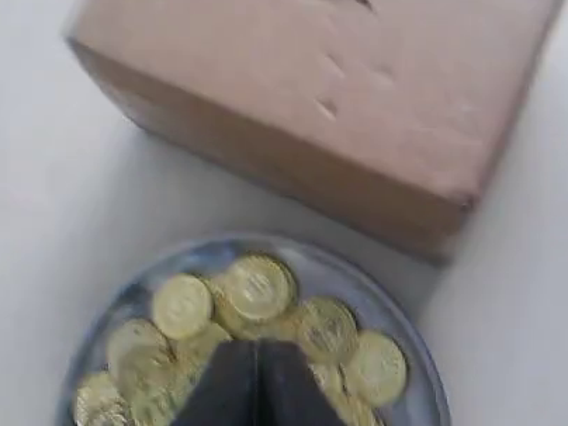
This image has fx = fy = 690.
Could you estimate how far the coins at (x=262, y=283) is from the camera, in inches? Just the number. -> 14.7
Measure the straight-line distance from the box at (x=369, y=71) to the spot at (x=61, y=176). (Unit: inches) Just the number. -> 8.8
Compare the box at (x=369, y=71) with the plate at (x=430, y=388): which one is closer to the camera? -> box
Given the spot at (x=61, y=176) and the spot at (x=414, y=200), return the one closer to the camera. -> spot at (x=414, y=200)
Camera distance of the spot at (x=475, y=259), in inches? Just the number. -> 14.6
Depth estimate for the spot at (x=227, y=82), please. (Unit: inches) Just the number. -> 11.8
